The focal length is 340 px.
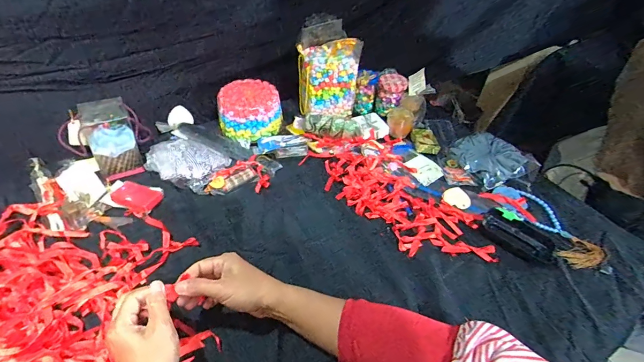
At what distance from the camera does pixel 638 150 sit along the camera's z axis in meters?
0.771

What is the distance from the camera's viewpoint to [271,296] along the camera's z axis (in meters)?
0.408

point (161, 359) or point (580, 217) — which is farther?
point (580, 217)

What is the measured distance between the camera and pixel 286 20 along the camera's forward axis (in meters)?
0.814

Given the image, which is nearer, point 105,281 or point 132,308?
point 132,308

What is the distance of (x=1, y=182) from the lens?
604 millimetres

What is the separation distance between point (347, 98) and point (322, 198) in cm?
27.3

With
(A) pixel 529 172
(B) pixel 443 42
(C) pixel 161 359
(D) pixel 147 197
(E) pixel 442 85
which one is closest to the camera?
(C) pixel 161 359

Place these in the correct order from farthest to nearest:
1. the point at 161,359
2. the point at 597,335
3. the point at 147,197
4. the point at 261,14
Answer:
the point at 261,14 → the point at 147,197 → the point at 597,335 → the point at 161,359

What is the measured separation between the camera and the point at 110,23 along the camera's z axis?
1.898 ft

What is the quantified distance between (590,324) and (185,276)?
541 millimetres

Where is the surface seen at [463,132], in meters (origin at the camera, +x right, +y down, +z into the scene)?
(0.319, -0.110, 0.777)

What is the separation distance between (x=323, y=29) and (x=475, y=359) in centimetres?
67.3

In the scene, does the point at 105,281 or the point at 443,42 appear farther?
the point at 443,42

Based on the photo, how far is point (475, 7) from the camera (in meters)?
1.343

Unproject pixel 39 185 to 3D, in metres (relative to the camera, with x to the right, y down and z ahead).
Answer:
(-0.488, 0.007, 0.593)

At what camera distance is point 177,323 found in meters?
0.440

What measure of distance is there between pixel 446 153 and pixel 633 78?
0.426 m

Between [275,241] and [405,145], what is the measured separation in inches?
14.31

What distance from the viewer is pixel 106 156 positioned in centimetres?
59.4

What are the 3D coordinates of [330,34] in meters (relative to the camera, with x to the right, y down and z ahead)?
(0.018, -0.326, 0.765)

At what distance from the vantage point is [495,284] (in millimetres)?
520

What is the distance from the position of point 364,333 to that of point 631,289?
432 mm
